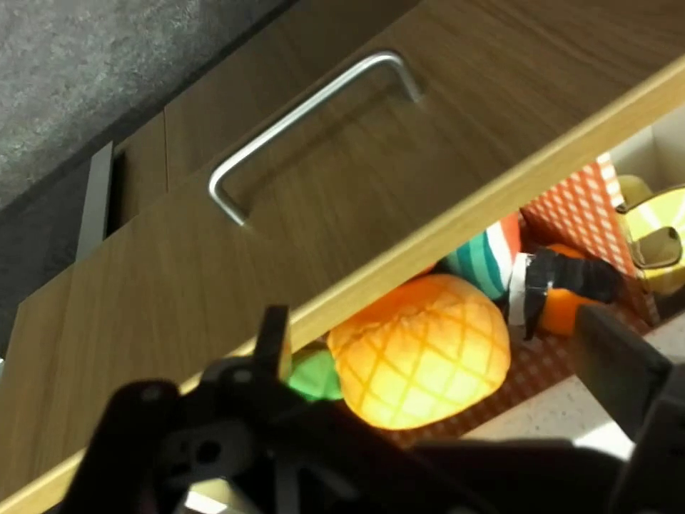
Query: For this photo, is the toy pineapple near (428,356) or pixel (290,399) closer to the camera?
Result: Pixel (290,399) is closest.
